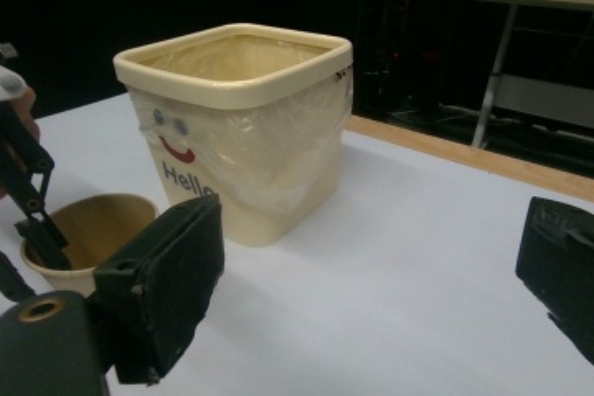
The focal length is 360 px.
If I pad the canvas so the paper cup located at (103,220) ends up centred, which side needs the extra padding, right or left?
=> Left
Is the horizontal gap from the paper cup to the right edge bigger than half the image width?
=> Yes
